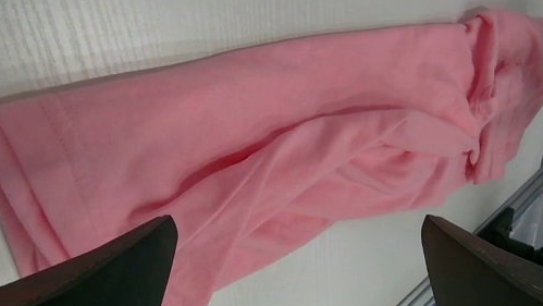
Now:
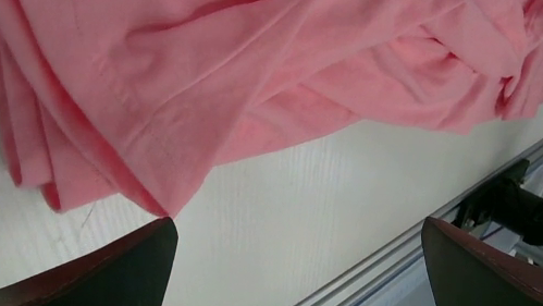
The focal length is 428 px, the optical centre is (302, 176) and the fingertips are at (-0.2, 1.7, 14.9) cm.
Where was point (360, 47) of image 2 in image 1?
[320, 176]
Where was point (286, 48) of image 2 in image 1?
[258, 196]
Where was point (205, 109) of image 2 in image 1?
[197, 258]
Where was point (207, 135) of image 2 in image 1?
[202, 278]
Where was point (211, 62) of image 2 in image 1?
[198, 224]
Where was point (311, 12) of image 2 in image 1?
[274, 164]
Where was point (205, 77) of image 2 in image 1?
[194, 236]
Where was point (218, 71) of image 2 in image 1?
[204, 230]
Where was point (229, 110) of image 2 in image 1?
[217, 255]
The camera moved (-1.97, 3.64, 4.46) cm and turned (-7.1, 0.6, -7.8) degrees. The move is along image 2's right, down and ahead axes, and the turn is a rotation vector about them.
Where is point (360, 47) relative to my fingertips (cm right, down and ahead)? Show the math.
Same point in image 1: (320, 176)
Lens distortion: small
With the camera's turn undone = (320, 176) rotated by (7.1, -0.6, 7.8) degrees = (319, 125)
Disparity in y = 125 - 47 = 78 px
Pixels from centre = 125 - 176 = -51 px
Depth = (focal length · move down - pixels from centre · move ahead) / disparity = (428 · 3.64 - (-51) · 4.46) / 78 = (1557.92 - (-227.46)) / 78 = 1785.38 / 78 = 22.9 cm
Right of the camera = (x - centre x) · depth / focal length = (360 - 302) · 22.9 / 428 = 3.1 cm
Down from the camera = (y - centre y) · depth / focal length = (47 - 176) · 22.9 / 428 = -6.9 cm
From the fingertips = (right, down, depth) - fingertips = (3.1, -6.9, 22.9) - (-0.2, 1.7, 14.9) = (3.3, -8.6, 8.0) cm
If I closed now, would that point be between the fingertips? no
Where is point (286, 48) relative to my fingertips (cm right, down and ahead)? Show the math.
Same point in image 1: (258, 196)
Lens distortion: small
With the camera's turn undone = (258, 196) rotated by (7.1, -0.6, 7.8) degrees = (255, 137)
Disparity in y = 137 - 48 = 89 px
Pixels from centre = 137 - 176 = -39 px
Depth = (focal length · move down - pixels from centre · move ahead) / disparity = (428 · 3.64 - (-39) · 4.46) / 89 = (1557.92 - (-173.94)) / 89 = 1731.86 / 89 = 19.5 cm
Right of the camera = (x - centre x) · depth / focal length = (286 - 302) · 19.5 / 428 = -0.7 cm
Down from the camera = (y - centre y) · depth / focal length = (48 - 176) · 19.5 / 428 = -5.8 cm
From the fingertips = (right, down, depth) - fingertips = (-0.7, -5.8, 19.5) - (-0.2, 1.7, 14.9) = (-0.5, -7.5, 4.6) cm
If I closed now, would that point be between the fingertips? no
